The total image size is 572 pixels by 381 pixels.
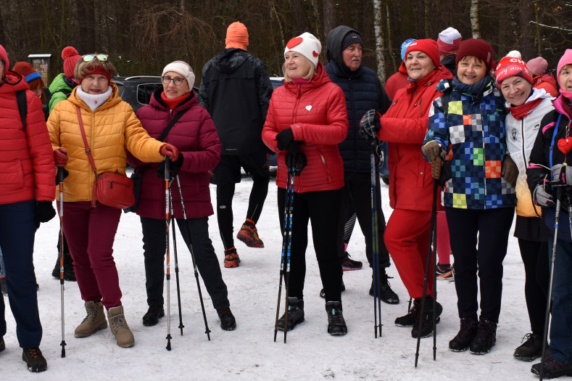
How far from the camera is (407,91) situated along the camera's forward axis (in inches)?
182

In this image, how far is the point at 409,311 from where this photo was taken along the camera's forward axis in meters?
4.79

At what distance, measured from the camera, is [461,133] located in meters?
4.14

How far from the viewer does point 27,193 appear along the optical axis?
391 cm

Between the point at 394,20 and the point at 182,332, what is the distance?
20.5 metres

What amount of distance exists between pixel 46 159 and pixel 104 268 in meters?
0.87

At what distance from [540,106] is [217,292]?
2466 millimetres

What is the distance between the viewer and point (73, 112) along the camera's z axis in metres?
4.32

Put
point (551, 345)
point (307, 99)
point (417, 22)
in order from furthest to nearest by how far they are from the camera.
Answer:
point (417, 22) → point (307, 99) → point (551, 345)

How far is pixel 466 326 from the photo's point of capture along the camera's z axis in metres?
4.28

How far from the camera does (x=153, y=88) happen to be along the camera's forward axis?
11399mm

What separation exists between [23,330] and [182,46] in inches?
586

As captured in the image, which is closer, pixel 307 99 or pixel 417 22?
pixel 307 99

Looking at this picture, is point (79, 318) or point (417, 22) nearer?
point (79, 318)

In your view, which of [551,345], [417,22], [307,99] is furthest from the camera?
[417,22]

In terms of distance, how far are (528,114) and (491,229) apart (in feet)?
2.41

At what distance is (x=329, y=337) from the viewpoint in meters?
4.50

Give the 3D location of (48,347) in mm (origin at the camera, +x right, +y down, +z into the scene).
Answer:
(-1579, 1046, 4281)

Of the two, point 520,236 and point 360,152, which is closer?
point 520,236

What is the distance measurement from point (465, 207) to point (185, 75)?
208 cm

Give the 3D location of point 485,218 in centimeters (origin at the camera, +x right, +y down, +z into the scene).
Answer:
(124, 18, 414)

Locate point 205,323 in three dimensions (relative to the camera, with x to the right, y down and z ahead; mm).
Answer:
(-546, 899, 4418)

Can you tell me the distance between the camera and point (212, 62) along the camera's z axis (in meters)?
6.14
